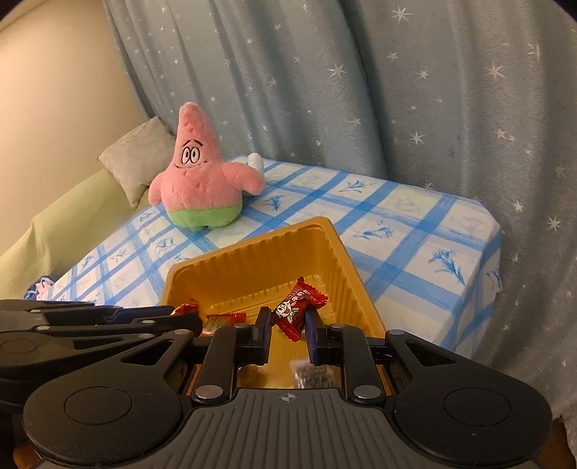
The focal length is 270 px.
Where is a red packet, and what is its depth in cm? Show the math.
Pixel: (289, 313)
Edges: (282, 330), (315, 288)
Apparent size = sqrt((315 - 282)**2 + (330 - 288)**2) = 53 px
True size ~ 3.0 cm
Distance = focal length * true size / apparent size = 270 * 3.0 / 53 = 15.3 cm
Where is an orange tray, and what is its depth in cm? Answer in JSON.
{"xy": [251, 274], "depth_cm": 33.6}
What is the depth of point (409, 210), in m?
0.395
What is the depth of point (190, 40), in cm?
68.4
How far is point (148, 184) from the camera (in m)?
1.219
